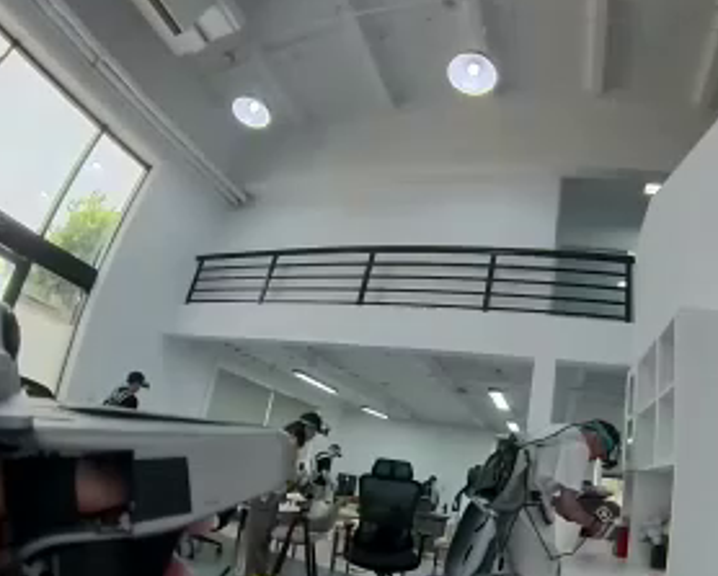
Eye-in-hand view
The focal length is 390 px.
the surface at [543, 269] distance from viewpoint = 397.4 centimetres
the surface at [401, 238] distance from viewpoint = 507.6 centimetres
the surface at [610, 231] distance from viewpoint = 412.3 centimetres
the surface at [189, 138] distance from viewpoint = 612.7 centimetres
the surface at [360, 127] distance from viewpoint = 622.2 centimetres
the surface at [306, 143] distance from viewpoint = 665.8 centimetres
